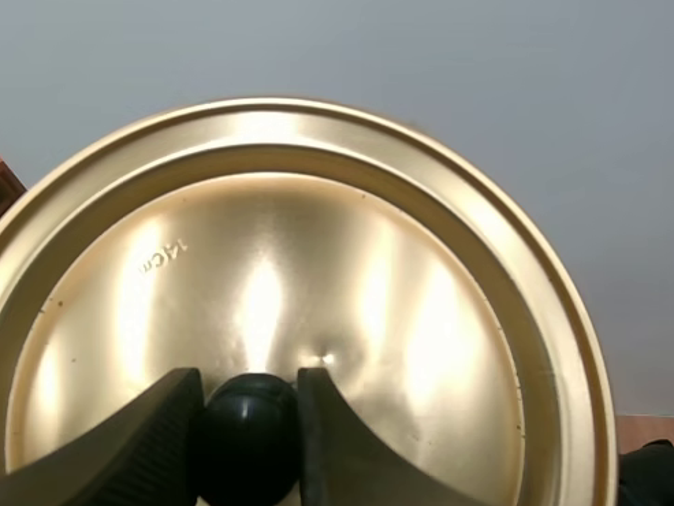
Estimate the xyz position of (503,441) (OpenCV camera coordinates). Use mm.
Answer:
(42, 48, 137)

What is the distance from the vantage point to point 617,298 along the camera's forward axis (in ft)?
1.528

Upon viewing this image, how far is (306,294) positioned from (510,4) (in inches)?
10.25

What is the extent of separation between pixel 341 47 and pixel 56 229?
26.4 centimetres

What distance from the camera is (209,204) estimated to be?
0.147 metres

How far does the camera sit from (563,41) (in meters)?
0.328

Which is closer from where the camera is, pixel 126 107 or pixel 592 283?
pixel 126 107

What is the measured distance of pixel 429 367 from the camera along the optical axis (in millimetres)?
141

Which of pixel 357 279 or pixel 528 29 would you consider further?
pixel 528 29

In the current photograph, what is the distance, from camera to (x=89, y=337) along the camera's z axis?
0.139 m

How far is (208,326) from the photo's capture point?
0.459ft

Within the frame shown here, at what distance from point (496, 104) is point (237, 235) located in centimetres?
27.2

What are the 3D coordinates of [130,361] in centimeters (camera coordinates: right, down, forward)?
(-5.5, 2.9, 13.8)

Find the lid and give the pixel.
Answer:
[271,259]

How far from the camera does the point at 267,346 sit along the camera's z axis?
139 millimetres

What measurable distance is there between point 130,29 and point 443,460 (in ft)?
1.175

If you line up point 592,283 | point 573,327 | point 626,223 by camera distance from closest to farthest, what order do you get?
point 573,327, point 626,223, point 592,283

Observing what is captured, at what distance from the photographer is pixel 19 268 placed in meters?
0.133
